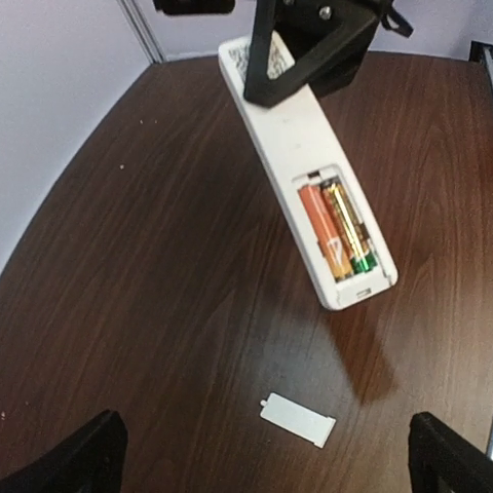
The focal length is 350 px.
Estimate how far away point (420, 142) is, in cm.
38.7
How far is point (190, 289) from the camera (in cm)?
36.4
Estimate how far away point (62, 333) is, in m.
0.381
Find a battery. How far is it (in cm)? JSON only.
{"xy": [330, 241], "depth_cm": 14.9}
